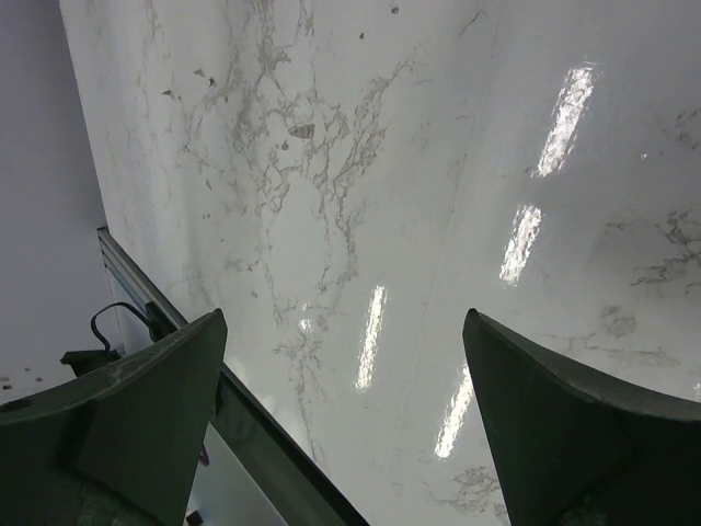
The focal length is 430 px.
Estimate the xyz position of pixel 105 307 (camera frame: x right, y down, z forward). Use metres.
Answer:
(-0.454, 0.081, 0.795)

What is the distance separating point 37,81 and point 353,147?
58.1 centimetres

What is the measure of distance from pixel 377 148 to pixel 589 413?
0.175 m

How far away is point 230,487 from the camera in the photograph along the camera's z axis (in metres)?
0.625

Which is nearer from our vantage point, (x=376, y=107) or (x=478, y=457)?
(x=376, y=107)

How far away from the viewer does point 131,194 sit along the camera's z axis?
542mm

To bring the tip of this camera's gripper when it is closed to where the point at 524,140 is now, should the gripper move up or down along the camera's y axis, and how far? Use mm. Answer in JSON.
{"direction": "up", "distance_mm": 69}

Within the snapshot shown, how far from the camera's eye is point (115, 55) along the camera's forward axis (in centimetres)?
44.0

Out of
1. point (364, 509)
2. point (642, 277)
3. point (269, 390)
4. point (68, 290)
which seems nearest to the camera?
point (642, 277)

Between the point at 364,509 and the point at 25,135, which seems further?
the point at 25,135

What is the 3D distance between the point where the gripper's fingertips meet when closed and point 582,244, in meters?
0.097

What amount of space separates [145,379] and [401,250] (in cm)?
16.2

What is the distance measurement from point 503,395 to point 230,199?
0.293m

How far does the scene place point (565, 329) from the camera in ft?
0.587

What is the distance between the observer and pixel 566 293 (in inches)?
6.84

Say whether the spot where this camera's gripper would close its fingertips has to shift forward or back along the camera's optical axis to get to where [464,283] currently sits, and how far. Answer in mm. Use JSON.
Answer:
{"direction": "forward", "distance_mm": 60}

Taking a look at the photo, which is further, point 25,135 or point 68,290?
point 68,290

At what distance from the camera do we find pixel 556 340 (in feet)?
0.602

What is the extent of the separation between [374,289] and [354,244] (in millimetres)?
30

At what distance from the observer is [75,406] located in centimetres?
7.3

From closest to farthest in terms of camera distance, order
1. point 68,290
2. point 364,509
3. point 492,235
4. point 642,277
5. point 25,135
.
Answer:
point 642,277 < point 492,235 < point 364,509 < point 25,135 < point 68,290

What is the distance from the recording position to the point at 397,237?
0.232m

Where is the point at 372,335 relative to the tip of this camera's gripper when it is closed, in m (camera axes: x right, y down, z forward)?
(0.018, 0.025, 0.125)

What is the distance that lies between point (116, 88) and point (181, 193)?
0.157 m

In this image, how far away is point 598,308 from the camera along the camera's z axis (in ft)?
0.546

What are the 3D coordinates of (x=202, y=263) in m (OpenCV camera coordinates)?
(-0.152, -0.001, 0.444)

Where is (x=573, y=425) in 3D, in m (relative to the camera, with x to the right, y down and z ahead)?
(0.041, 0.030, 0.078)
